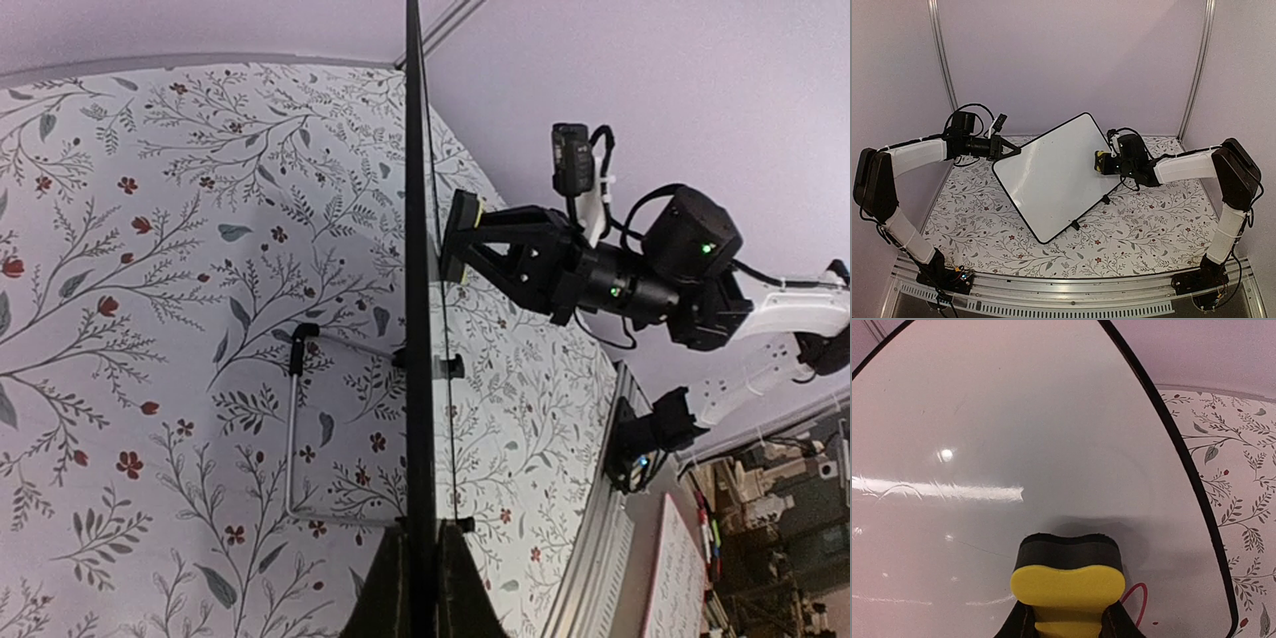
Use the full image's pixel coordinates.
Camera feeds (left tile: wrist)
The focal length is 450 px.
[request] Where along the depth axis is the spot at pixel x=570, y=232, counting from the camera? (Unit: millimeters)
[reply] 327 millimeters.
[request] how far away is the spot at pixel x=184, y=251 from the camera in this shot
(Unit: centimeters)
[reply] 31.1 centimeters.
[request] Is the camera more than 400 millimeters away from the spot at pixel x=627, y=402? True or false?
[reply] True.
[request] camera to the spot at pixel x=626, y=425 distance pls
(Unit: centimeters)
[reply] 67.6 centimeters.
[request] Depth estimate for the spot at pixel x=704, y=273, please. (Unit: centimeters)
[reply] 31.7 centimeters.
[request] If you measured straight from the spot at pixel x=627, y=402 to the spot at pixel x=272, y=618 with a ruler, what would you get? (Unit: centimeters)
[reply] 70.4 centimeters.
